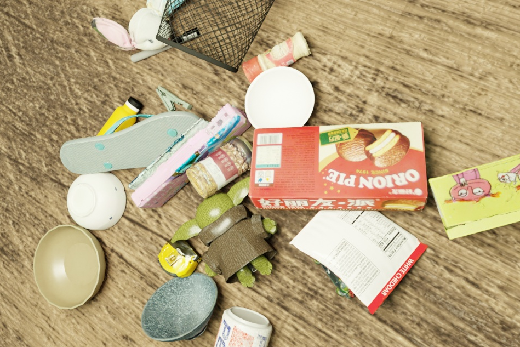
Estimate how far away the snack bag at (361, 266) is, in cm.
71.9
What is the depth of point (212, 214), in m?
0.76
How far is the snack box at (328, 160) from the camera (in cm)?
72.2
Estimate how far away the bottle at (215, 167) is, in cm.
80.6
